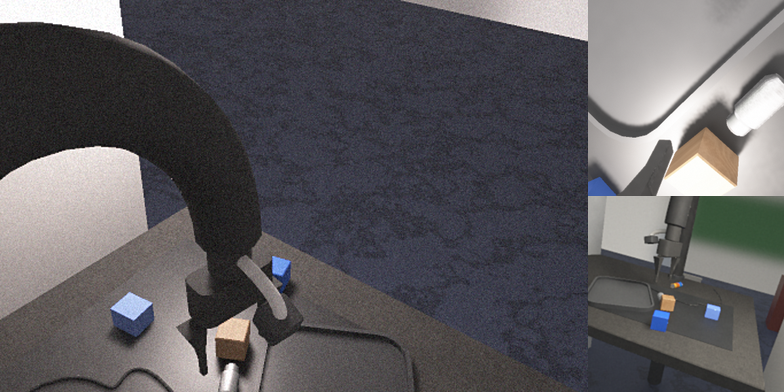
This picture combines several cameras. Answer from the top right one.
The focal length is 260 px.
Where along the depth axis is the block at (703, 168), counting from the camera? Use cm. Answer in a sentence.
The z-distance from the camera to the block at (703, 168) is 17.4 centimetres.
Quick one: depth of the plug at (759, 104)? Use cm. Answer in a sentence.
The plug at (759, 104) is at a depth of 16.2 centimetres.
Depth of the tray at (666, 3) from the viewer? Use cm. Answer in a sentence.
From the viewpoint of this photo, the tray at (666, 3) is 17.1 centimetres away.
In three-dimensional space, how far apart are the plug at (759, 104) and point (688, 182)? Use cm. Answer in a sentence.
Taking depth into account, the plug at (759, 104) and point (688, 182) are 7.7 centimetres apart.
